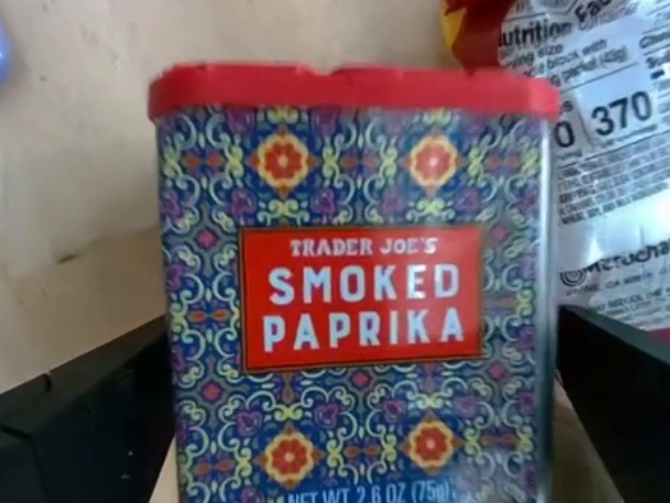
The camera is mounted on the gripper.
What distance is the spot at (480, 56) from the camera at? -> Roughly 10.3 centimeters from the viewpoint.
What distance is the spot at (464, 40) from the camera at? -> Roughly 10.5 centimeters from the viewpoint.
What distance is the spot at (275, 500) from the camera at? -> Roughly 7.4 centimeters from the viewpoint.
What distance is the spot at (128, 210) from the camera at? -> Roughly 11.4 centimeters from the viewpoint.
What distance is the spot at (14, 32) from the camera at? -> Roughly 10.8 centimeters from the viewpoint.
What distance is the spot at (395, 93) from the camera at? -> Roughly 7.2 centimeters from the viewpoint.
